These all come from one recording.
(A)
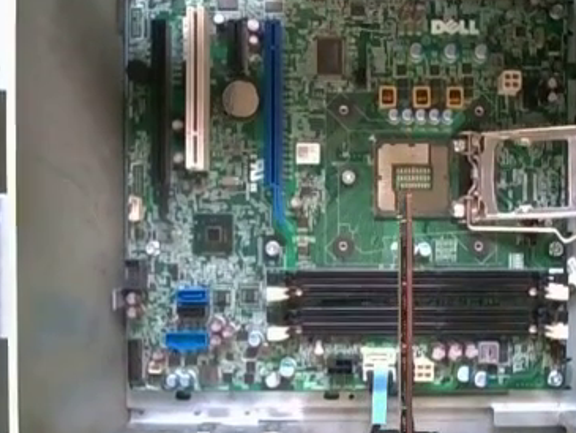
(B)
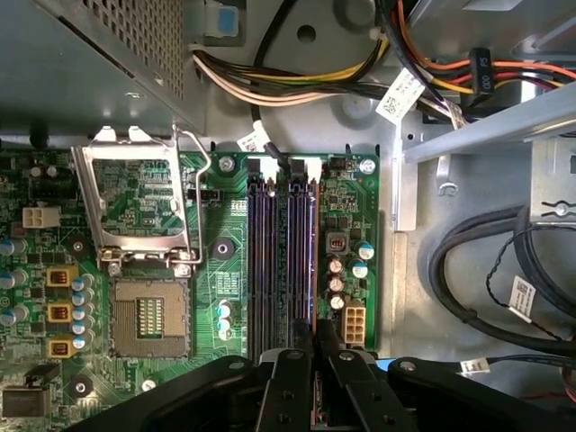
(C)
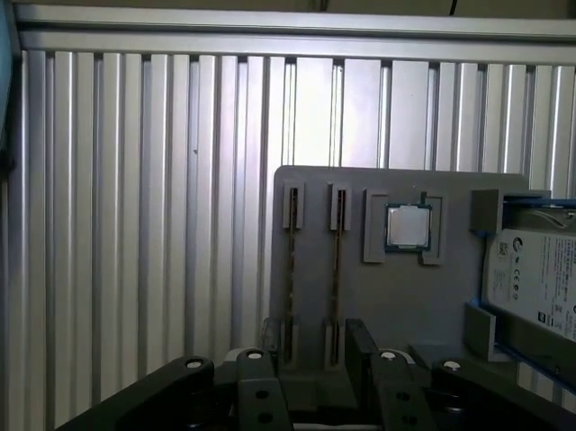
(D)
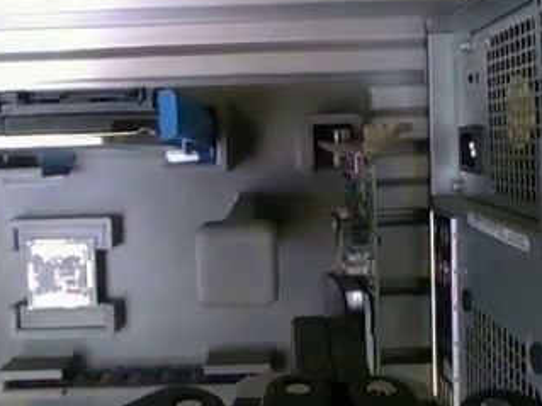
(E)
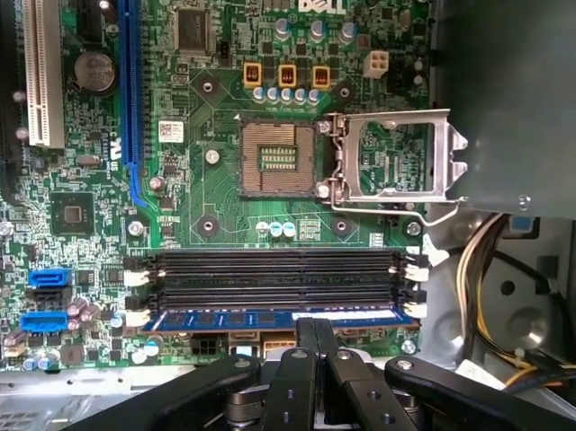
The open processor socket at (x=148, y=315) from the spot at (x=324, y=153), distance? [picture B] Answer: Approximately 12.6cm.
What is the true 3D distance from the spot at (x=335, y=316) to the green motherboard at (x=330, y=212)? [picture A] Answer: Approximately 5.8cm.
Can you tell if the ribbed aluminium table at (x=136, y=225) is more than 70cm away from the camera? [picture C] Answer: No.
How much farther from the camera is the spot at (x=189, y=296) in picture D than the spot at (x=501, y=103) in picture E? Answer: 22.3cm.
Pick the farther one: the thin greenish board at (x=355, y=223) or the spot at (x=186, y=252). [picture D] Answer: The spot at (x=186, y=252).
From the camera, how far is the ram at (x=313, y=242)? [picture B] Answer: Approximately 17.3cm.
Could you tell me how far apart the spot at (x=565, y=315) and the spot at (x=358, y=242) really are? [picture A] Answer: Approximately 11.8cm.
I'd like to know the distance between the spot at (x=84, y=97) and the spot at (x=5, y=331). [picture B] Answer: Approximately 14.5cm.
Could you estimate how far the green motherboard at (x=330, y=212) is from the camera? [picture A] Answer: Approximately 34.8cm.
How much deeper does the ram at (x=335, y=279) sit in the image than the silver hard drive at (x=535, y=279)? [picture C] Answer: Approximately 6.3cm.
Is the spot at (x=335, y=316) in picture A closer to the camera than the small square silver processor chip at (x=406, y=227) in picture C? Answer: No.
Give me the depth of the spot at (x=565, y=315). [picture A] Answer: Approximately 31.4cm.
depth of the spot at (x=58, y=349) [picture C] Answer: Approximately 30.2cm.
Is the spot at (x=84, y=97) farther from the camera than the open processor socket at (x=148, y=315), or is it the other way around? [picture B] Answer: The open processor socket at (x=148, y=315).
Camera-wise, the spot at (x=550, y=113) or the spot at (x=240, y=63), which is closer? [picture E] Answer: The spot at (x=550, y=113).
